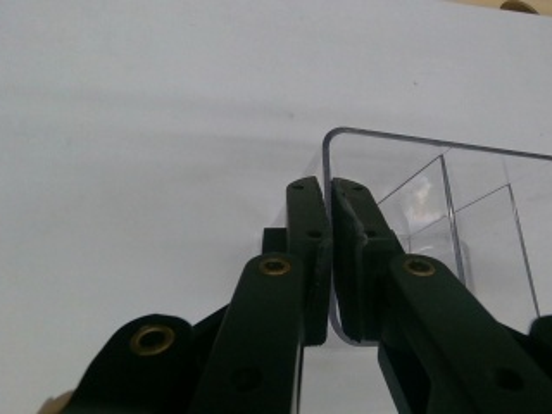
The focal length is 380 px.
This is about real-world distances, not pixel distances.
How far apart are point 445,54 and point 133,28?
0.21 meters

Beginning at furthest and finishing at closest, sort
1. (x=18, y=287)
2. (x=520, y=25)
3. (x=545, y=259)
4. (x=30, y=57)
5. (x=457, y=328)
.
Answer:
1. (x=520, y=25)
2. (x=545, y=259)
3. (x=30, y=57)
4. (x=18, y=287)
5. (x=457, y=328)

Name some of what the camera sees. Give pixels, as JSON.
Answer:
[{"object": "organiser", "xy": [535, 214]}]

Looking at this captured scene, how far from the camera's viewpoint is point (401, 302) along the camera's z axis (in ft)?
0.23

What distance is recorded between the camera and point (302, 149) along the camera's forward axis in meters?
0.22

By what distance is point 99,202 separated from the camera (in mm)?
194

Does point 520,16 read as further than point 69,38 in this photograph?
Yes

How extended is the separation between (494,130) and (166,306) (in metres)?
0.24

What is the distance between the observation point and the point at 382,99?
0.24m

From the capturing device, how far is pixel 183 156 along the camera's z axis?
20.9 centimetres

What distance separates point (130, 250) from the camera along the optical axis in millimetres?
190

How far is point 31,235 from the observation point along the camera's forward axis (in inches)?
7.23

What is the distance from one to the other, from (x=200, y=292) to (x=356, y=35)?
0.20 meters

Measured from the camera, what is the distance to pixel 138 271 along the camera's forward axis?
0.614ft

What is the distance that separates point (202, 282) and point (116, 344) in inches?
5.18

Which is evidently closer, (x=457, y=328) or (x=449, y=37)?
(x=457, y=328)

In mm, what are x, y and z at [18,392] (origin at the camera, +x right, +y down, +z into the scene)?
(-109, 78, 164)

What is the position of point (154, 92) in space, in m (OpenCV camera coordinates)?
(-0.069, -0.065, 0.217)
